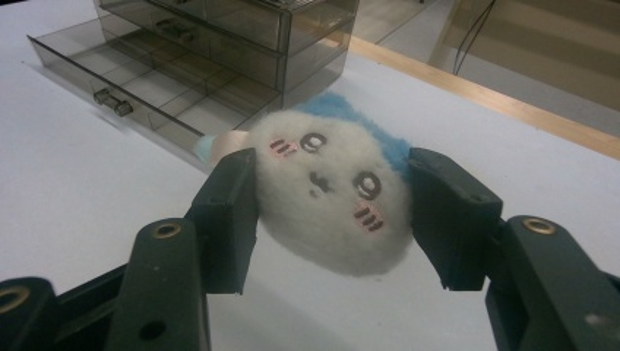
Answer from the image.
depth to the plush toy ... 91 mm
